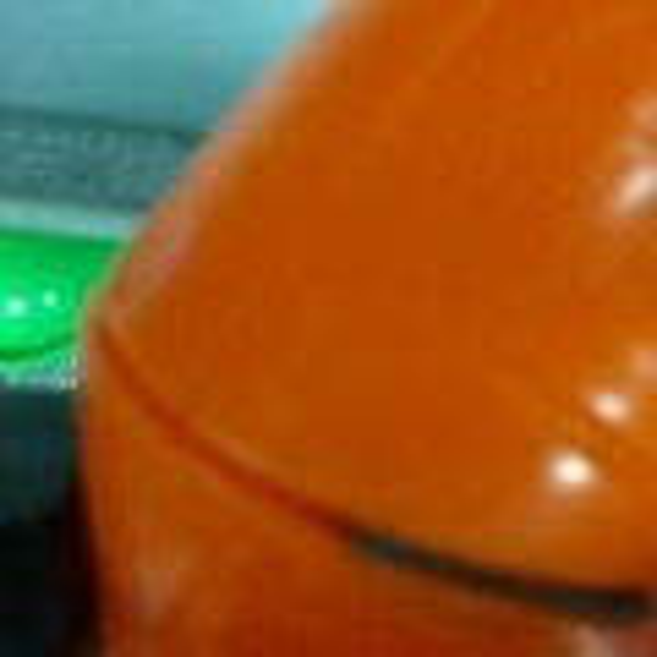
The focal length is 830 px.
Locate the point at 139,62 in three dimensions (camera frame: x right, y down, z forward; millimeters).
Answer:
(-58, -79, 227)

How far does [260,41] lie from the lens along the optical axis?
0.731 feet

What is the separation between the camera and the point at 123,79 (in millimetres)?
229

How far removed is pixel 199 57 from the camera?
226 mm

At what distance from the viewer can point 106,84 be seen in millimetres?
230

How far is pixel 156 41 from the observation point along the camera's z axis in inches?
8.83

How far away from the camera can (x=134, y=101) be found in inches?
9.13

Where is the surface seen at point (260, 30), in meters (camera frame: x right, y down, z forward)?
(-0.025, -0.086, 0.222)

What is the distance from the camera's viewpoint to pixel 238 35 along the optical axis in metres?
0.223

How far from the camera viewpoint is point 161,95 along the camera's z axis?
231 mm

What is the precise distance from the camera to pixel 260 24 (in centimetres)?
22.1
